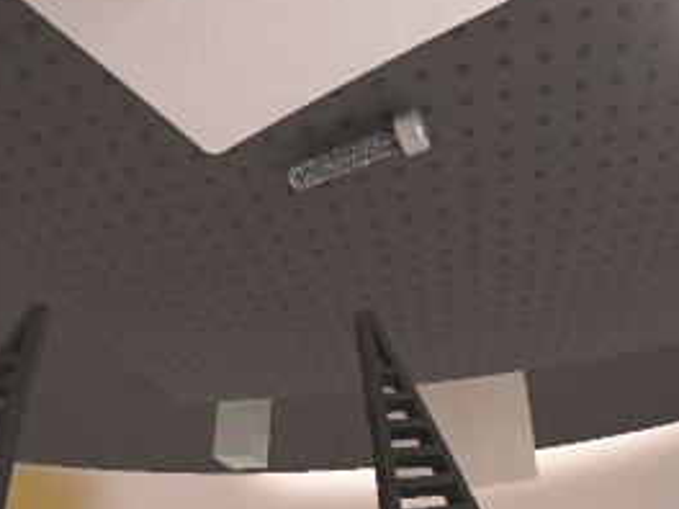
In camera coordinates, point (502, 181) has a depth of 0.455 meters.
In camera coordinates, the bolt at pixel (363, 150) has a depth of 0.394 meters.
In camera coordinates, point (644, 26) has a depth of 0.327 meters.
